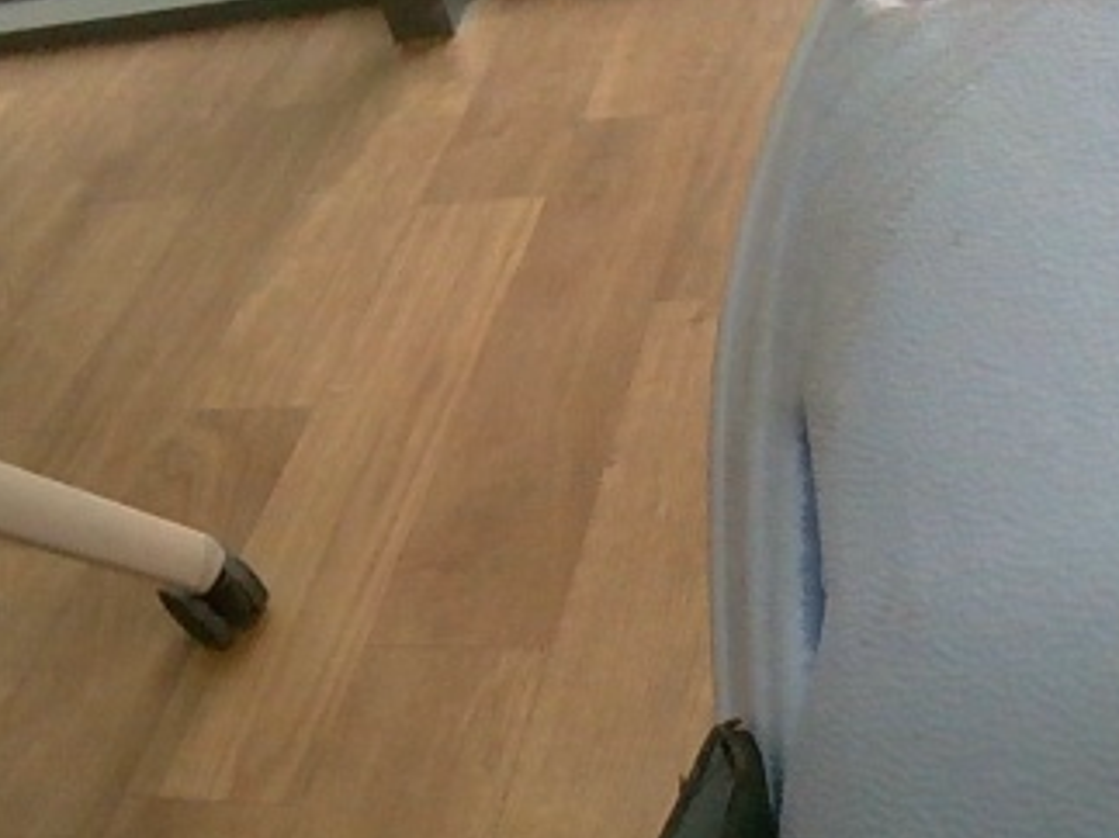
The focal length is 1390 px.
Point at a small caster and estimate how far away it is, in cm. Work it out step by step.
Pixel: (216, 618)
Edges: (183, 629), (252, 571)
Size in the image = √((252 − 183)² + (629 − 571)²) = 90 px
True size ≈ 5.0 cm
Depth = focal length × true size ÷ size in the image = 1390 × 5.0 ÷ 90 = 77.2 cm
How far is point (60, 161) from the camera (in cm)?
130.2
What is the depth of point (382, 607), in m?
0.792
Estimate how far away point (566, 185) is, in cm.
105.8
